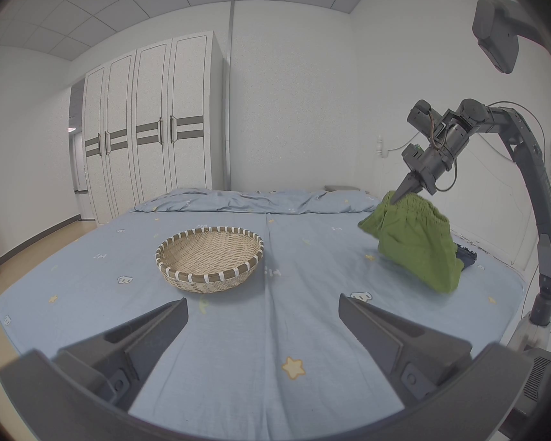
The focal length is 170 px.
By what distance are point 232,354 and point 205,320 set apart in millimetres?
87

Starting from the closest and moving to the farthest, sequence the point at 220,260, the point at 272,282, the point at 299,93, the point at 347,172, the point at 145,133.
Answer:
the point at 272,282 < the point at 220,260 < the point at 145,133 < the point at 299,93 < the point at 347,172

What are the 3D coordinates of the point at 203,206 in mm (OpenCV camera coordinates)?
(-414, -79, 901)

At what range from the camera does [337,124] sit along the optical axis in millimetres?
1764

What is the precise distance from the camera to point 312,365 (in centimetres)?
20.6

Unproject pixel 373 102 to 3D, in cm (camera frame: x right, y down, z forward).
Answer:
(102.7, -120.1, 136.2)

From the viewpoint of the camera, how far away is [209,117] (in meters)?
1.178

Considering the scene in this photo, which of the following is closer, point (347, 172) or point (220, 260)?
point (220, 260)

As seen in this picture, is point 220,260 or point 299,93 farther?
point 299,93

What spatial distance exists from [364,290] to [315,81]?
215.5 centimetres

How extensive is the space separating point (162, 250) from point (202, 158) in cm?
114.8

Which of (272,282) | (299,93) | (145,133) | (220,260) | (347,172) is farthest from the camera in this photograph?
(347,172)

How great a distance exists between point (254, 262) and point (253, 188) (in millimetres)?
1671

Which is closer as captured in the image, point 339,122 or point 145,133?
point 145,133

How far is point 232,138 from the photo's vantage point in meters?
1.713

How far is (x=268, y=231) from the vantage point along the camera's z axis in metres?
0.674

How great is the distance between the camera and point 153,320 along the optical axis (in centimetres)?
5.7

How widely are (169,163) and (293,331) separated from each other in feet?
5.086

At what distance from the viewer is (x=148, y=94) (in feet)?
3.292

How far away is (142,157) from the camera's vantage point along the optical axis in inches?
47.14

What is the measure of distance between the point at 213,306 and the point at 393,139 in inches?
65.29

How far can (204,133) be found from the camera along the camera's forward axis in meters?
1.215

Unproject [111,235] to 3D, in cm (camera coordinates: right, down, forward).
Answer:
(-72.9, 7.2, 54.1)
